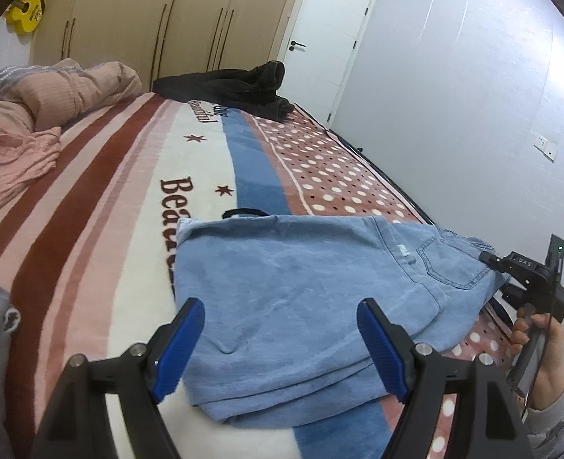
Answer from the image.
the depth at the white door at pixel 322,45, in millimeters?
1966 millimeters.
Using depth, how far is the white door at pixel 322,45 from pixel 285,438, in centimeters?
285.0 centimeters.
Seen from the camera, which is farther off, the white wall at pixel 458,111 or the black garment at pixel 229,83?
The white wall.
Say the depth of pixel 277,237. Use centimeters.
25.4 centimeters.
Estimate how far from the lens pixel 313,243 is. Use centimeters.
26.0 centimeters.
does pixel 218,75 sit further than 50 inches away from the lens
No.
